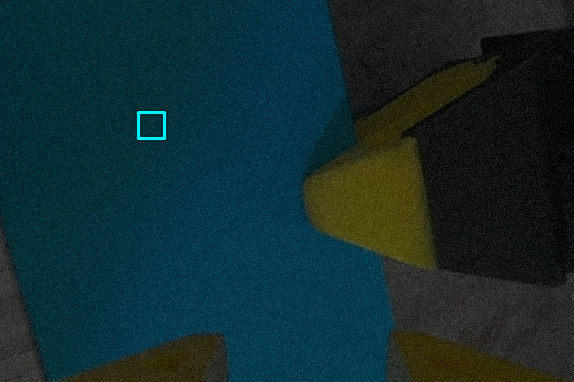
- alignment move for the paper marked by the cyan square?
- The sideways and vertical offset from the gripper's axis to the paper marked by the cyan square is 0.040m left and 0.008m up.
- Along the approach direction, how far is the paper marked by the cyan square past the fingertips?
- The forward distance from the fingertips along the gripper's pointing direction to the paper marked by the cyan square is 0.073m.
